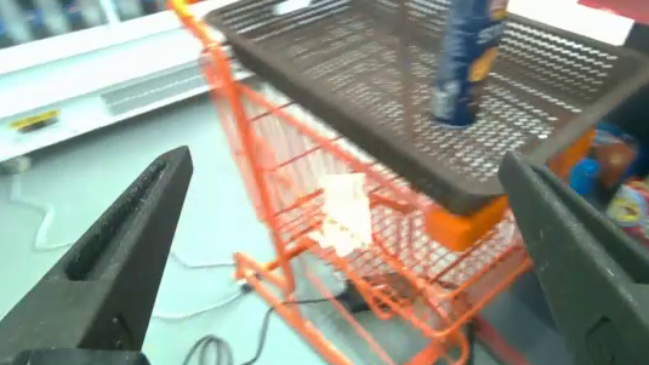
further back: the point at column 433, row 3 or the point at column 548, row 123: The point at column 433, row 3.
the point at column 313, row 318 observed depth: 112.0 centimeters.
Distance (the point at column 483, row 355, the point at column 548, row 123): 67.6 centimeters.
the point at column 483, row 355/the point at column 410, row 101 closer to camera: The point at column 410, row 101.
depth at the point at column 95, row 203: 144.8 centimeters.
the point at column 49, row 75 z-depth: 140.8 centimeters.
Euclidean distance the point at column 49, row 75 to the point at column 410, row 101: 140.9 centimeters.
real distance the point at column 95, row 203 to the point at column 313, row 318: 92.4 centimeters.
